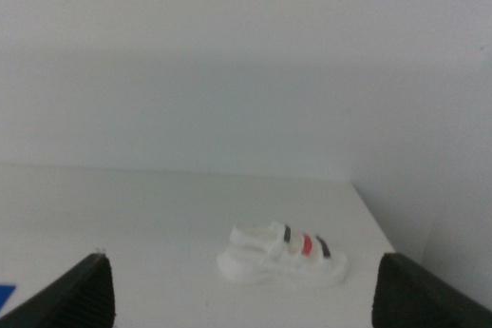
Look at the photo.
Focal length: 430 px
Question: how wide the shoe is?
Answer: 0.054 meters

Question: How long do you think the shoe is?
Answer: 0.125 meters

